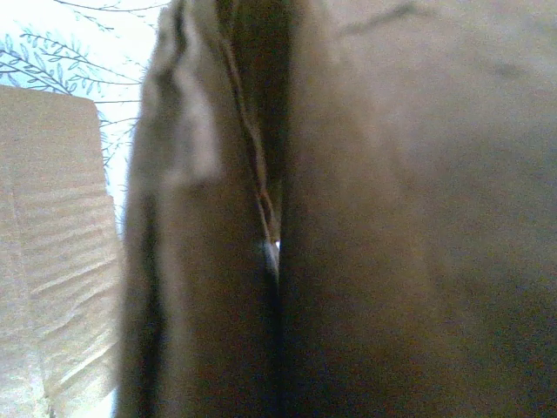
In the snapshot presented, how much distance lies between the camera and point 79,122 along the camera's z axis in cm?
16.5

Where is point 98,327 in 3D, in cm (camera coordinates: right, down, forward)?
(-9.9, 6.4, 18.3)

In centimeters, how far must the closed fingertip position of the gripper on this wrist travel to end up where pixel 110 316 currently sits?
13.7

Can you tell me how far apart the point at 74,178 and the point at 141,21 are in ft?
0.309

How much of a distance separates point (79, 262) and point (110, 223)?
0.025 metres

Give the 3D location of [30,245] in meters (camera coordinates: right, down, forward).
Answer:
(-0.114, 0.016, 0.153)

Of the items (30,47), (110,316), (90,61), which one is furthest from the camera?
(110,316)

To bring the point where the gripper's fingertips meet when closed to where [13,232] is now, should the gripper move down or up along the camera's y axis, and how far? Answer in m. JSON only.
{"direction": "up", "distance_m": 0.024}

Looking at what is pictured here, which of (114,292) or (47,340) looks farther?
(114,292)

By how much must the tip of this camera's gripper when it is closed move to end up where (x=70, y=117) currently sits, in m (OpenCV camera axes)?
(-0.103, -0.078, 0.068)

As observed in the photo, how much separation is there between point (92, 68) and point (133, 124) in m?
0.033

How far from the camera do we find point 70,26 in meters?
0.158

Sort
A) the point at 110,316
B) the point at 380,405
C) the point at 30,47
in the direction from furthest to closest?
the point at 110,316, the point at 30,47, the point at 380,405

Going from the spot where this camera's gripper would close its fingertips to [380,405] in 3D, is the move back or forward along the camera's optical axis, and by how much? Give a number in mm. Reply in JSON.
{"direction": "back", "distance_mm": 34}

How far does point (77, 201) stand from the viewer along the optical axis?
6.61 inches

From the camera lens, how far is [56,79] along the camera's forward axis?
0.509 ft

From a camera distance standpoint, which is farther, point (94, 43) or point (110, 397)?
point (110, 397)

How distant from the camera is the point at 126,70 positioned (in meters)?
0.182

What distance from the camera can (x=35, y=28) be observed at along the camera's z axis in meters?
0.147

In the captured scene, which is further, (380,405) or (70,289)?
(70,289)

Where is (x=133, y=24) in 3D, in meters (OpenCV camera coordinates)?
(-0.080, -0.100, 0.182)

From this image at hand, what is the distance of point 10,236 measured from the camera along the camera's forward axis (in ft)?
0.482

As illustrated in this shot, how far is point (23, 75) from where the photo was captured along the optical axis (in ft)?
0.475

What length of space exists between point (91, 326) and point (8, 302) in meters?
0.042

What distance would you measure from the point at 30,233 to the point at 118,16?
4.65 inches

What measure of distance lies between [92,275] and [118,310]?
0.087 feet

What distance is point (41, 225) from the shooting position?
0.156 metres
